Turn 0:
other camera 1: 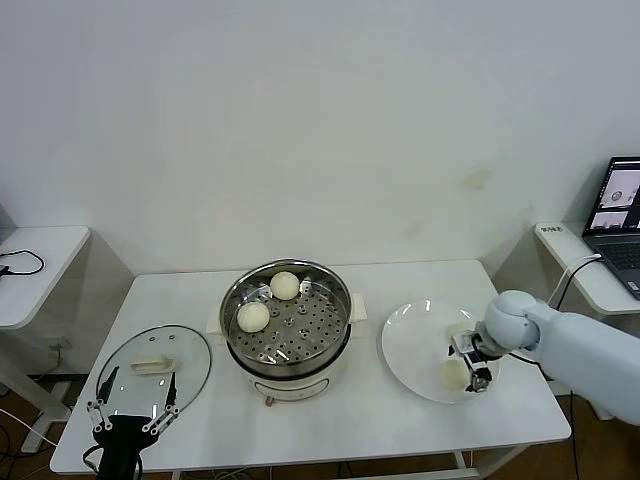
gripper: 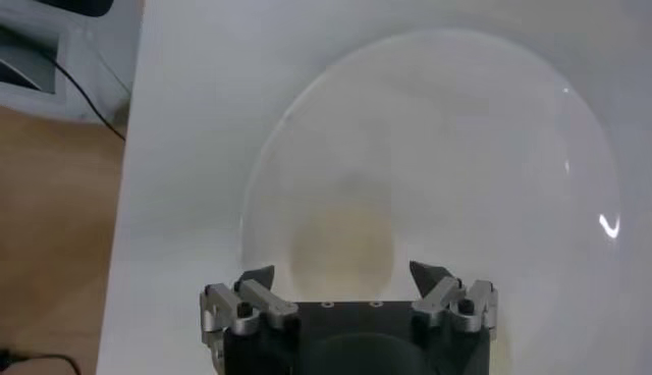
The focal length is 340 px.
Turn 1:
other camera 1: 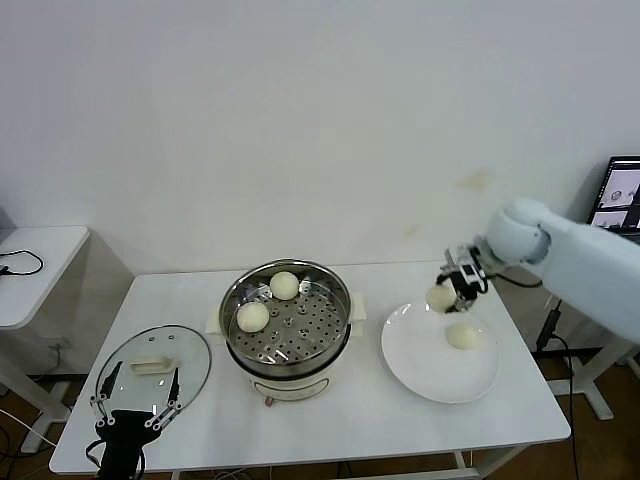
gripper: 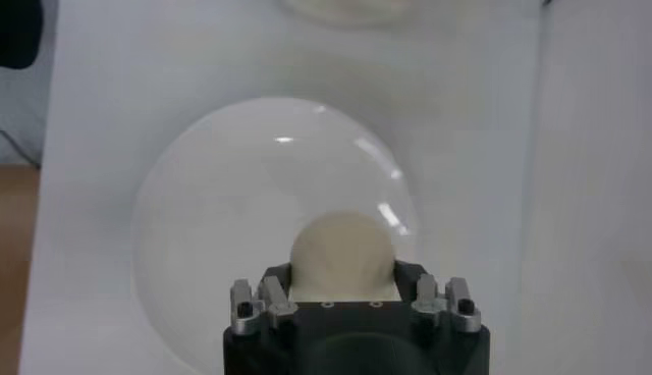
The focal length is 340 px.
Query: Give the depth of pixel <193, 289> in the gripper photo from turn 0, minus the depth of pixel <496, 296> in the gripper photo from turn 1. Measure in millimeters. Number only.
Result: -229
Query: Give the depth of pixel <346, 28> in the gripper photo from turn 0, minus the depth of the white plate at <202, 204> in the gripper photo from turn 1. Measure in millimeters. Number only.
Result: -102
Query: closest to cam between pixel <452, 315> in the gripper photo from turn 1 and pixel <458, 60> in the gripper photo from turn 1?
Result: pixel <452, 315> in the gripper photo from turn 1
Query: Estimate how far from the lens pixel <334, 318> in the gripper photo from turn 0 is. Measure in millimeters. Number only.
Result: 153
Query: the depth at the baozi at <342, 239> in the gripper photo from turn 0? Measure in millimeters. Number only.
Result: 266
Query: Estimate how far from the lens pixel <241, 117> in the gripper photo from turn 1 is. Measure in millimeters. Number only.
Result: 359
